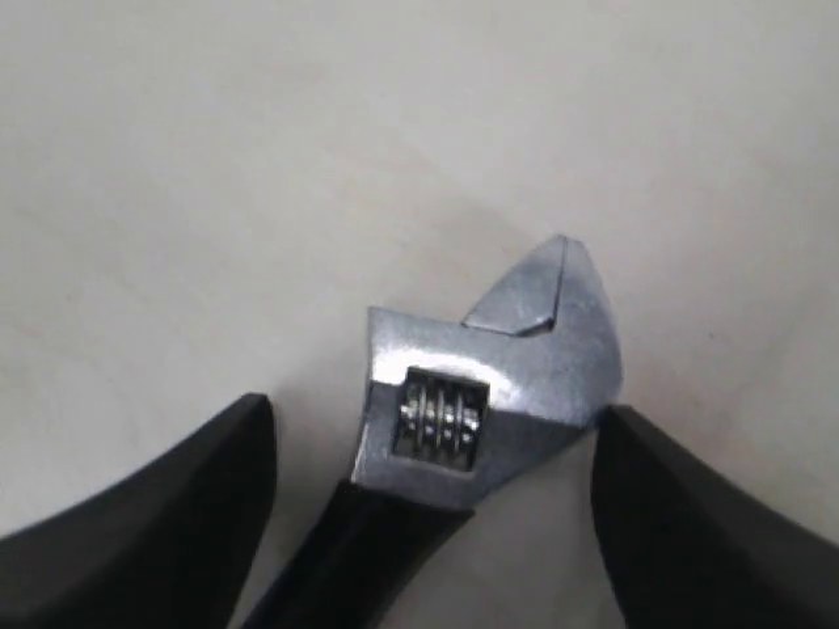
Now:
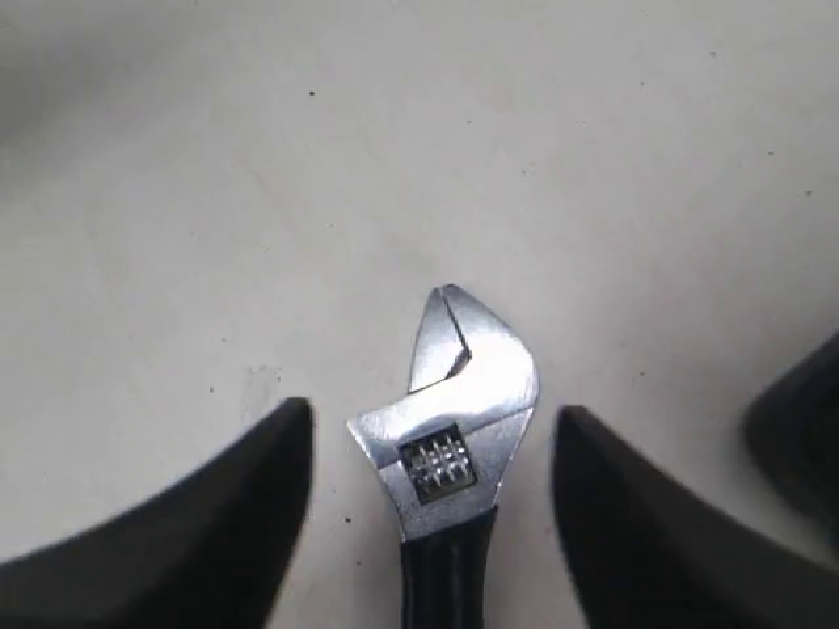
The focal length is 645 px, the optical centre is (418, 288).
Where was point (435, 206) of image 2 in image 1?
out of view
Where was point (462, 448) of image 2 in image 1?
moved
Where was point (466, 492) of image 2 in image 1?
moved
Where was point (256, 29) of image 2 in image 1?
out of view
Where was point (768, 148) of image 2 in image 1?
out of view
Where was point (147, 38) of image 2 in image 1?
out of view
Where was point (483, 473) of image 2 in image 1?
moved
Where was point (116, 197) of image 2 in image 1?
out of view
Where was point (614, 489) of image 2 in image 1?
on the gripper
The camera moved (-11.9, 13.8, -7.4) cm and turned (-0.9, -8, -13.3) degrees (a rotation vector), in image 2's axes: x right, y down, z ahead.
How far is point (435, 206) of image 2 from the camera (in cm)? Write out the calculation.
Same point in image 1: out of view, so can't triangulate
Depth ≈ 19.1 cm
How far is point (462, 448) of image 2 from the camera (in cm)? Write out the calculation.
Same point in image 1: it moved, so can't triangulate
Depth ≈ 16.9 cm
